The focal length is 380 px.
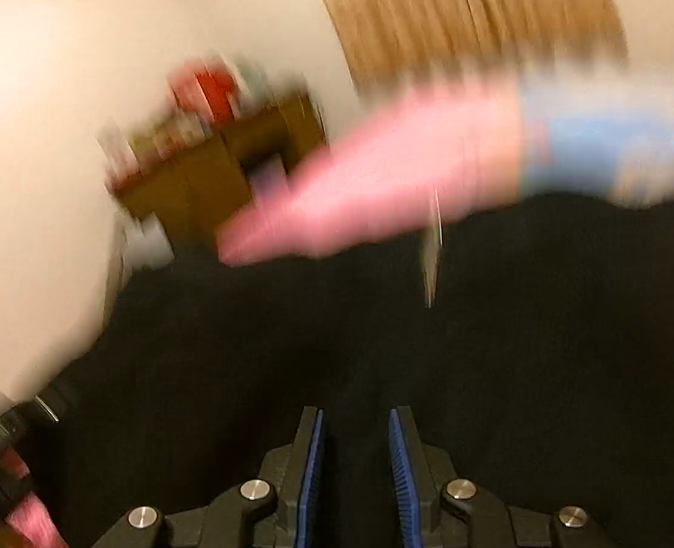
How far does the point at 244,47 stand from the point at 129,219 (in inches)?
52.93

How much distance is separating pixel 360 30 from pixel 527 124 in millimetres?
1590

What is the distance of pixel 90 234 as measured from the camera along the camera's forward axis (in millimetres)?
1528

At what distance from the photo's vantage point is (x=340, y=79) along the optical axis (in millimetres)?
2002

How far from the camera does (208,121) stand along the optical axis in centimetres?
186.9

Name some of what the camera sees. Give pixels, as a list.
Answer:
- jacket [593, 359]

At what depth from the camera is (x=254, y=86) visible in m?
2.079

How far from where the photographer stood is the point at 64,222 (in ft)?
4.604

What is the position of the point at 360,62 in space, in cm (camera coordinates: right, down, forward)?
(11.2, -118.2, 183.1)

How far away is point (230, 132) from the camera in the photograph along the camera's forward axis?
1.613 m

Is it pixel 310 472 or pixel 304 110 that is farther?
pixel 304 110

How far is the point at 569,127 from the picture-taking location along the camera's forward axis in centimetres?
48.3

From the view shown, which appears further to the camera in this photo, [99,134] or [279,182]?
[279,182]

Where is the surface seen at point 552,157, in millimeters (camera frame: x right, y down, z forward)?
(268, -156, 400)

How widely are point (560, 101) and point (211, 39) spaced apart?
238.0 centimetres

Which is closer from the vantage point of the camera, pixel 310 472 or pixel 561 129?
pixel 310 472

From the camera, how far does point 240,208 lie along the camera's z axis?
1658 millimetres

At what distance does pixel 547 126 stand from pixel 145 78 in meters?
2.124
